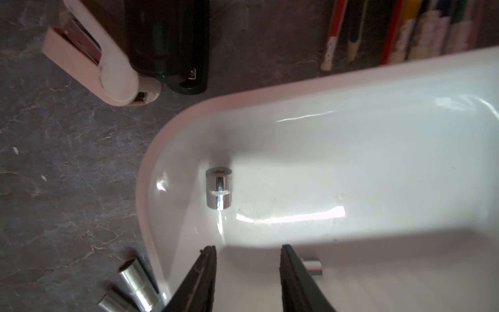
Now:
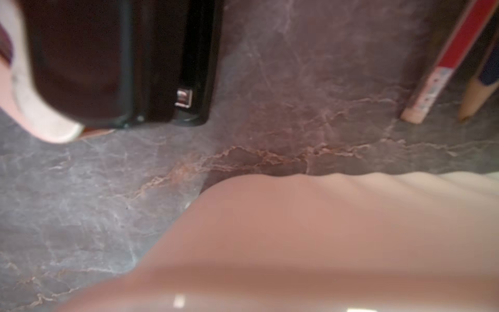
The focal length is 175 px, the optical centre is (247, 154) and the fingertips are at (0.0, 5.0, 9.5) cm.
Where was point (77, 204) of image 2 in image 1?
[121, 163]
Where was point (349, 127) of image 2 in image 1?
[293, 80]
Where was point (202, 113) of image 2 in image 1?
[203, 83]
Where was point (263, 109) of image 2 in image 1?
[240, 77]
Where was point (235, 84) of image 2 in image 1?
[221, 63]
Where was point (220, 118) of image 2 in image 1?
[214, 86]
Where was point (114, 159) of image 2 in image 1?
[147, 125]
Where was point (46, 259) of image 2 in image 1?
[98, 212]
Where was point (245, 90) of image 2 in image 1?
[227, 66]
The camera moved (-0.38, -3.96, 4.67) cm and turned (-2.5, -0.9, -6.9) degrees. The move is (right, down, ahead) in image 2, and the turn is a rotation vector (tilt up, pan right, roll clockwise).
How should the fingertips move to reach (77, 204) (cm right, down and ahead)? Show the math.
In image 1: (121, 163)
Lens distortion: small
With the camera's turn undone = (121, 163) rotated by (2.5, 0.9, 6.9) degrees = (125, 140)
Parallax in y = 140 - 204 = -64 px
Pixels from centre = 140 - 154 = -14 px
Depth = (focal length · move down - pixels from centre · move ahead) / parallax = (175 · (-3.96) - (-14) · 4.67) / (-64) = (-693 - (-65.38)) / (-64) = -627.62 / (-64) = 9.8 cm
Right of the camera ≈ -9.6 cm
Down from the camera ≈ 2.6 cm
Offset = (right, down, depth) - fingertips = (-9.6, 2.6, 9.8) - (0.0, 5.0, 9.5) = (-9.6, -2.4, 0.3) cm
Between the fingers? no
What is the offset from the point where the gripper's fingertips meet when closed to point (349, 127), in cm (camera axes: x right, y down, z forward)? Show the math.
In image 1: (293, 80)
Lens distortion: small, but non-square pixels can throw off triangulation
Depth ≈ 7.6 cm
Right of the camera = (x - centre x) · depth / focal length = (349 - 247) · 7.6 / 175 = 4.4 cm
Down from the camera = (y - centre y) · depth / focal length = (127 - 154) · 7.6 / 175 = -1.2 cm
Offset = (right, down, depth) - fingertips = (4.4, -1.2, 7.6) - (0.0, 5.0, 9.5) = (4.4, -6.2, -1.9) cm
Between the fingers? no
